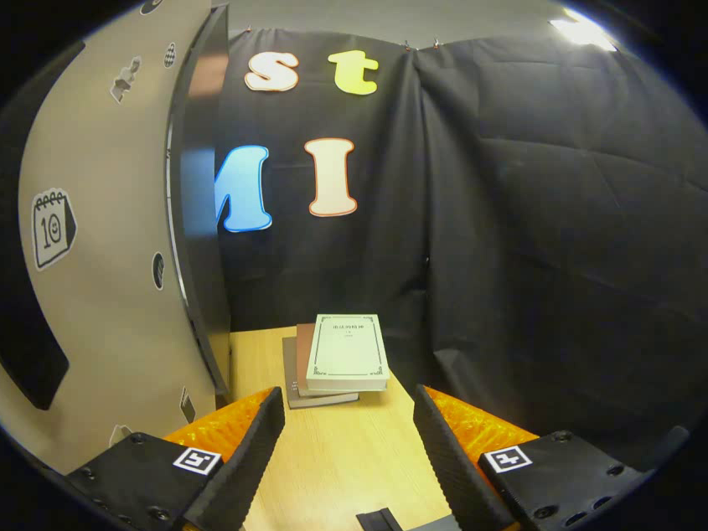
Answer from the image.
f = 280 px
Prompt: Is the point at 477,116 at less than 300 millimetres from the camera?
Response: No.

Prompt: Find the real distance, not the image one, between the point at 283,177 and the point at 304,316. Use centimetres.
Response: 53.2 centimetres.

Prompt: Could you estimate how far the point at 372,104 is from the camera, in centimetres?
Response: 81.6 centimetres.

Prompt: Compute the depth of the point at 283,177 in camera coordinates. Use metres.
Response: 0.776 metres.

